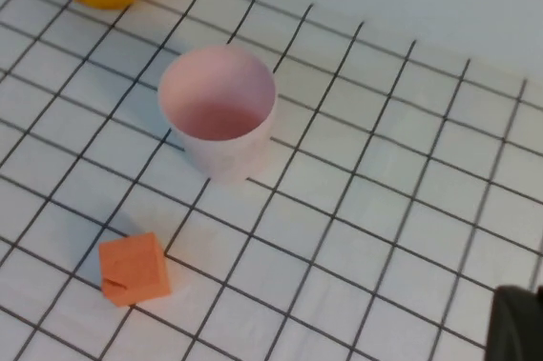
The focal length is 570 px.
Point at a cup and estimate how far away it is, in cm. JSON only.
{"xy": [217, 90], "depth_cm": 42.8}
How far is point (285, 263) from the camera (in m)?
0.404
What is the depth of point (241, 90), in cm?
43.0
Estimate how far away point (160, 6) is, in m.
0.495
